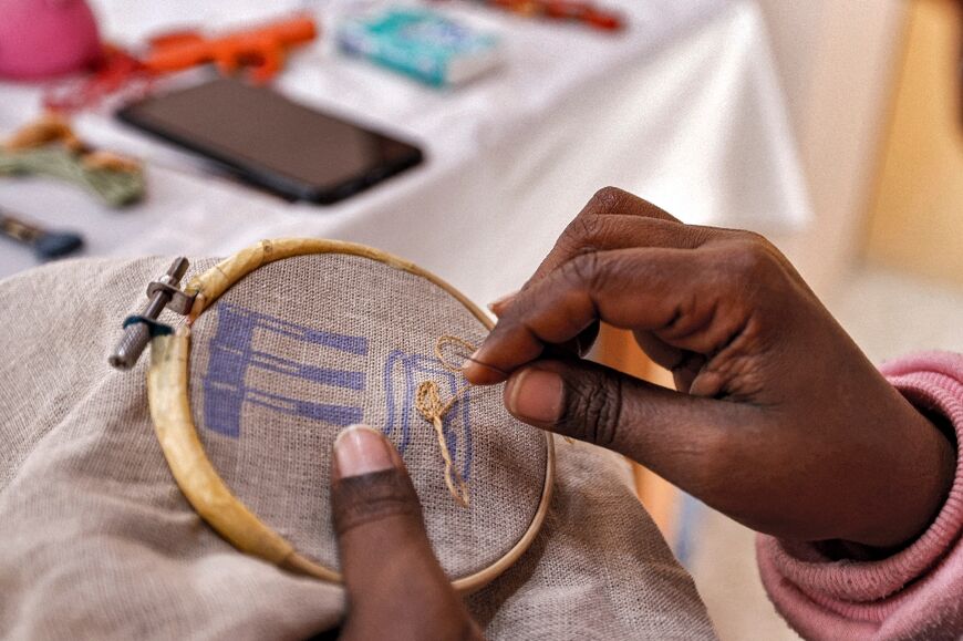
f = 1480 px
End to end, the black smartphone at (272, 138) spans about 150 mm.
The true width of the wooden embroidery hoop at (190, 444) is 120 mm.
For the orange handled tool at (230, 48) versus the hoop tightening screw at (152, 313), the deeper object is the orange handled tool.
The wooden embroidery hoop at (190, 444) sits 439 mm from the camera.
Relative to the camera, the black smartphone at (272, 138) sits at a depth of 736 mm.
